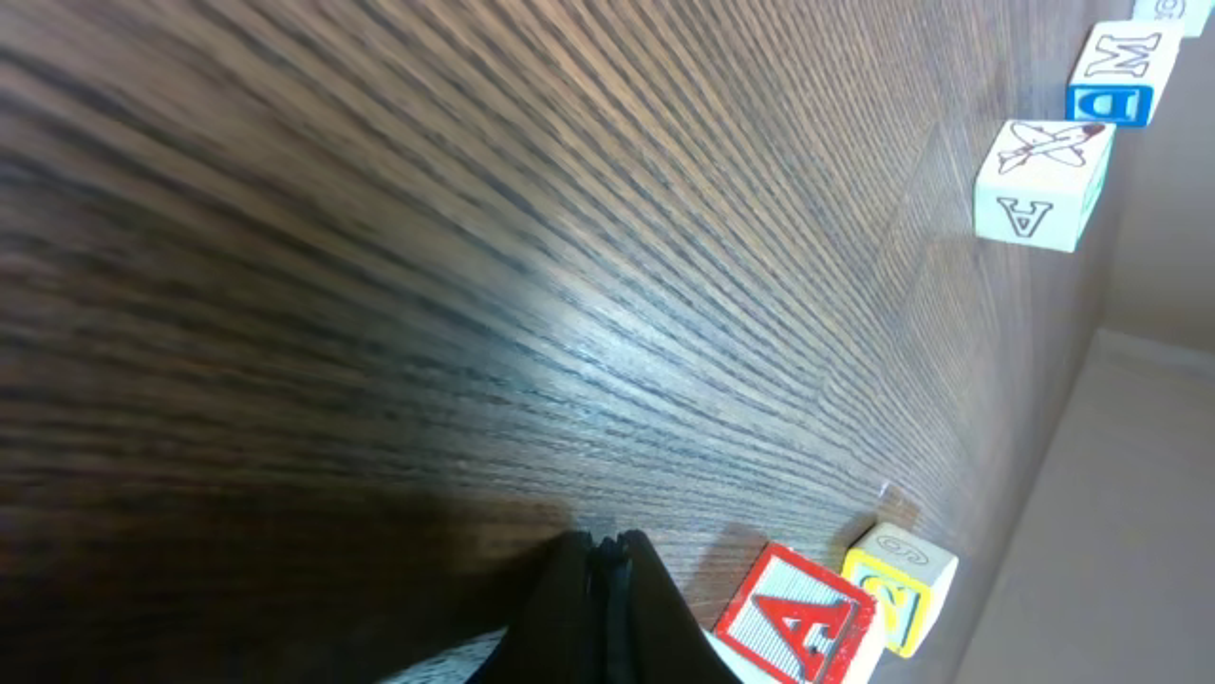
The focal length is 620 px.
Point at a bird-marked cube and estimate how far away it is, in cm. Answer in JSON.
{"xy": [1039, 181], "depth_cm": 19.2}
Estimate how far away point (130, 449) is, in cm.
4.9
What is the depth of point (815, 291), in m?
0.135
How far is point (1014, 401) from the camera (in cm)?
42.9
